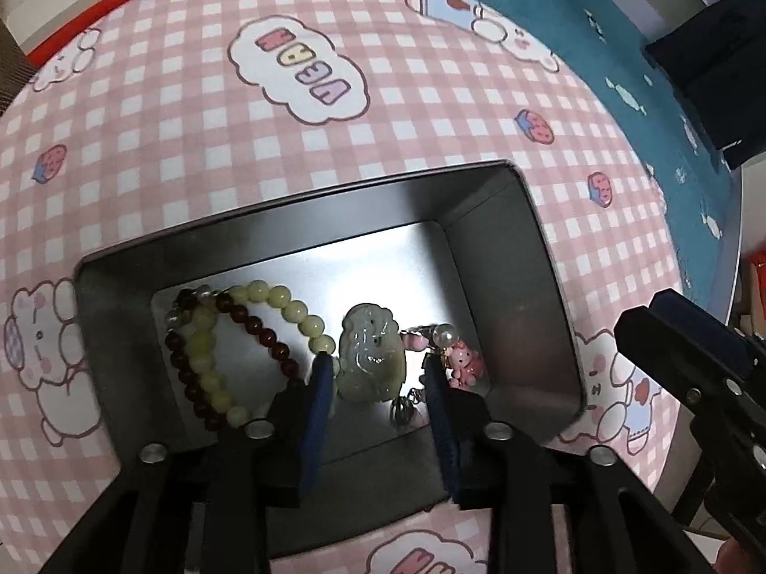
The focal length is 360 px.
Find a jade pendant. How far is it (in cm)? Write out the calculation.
Position in the image: (372, 353)
Edges: (371, 303), (371, 402)
Apparent span = 402 - 303 = 99 px
Actual span ~ 4.3 cm
Depth = focal length * actual span / apparent span = 360 * 4.3 / 99 = 15.6 cm
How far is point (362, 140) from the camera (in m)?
0.173
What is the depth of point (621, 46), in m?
0.813
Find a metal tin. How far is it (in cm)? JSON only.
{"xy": [511, 272], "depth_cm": 13.0}
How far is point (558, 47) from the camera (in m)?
0.678
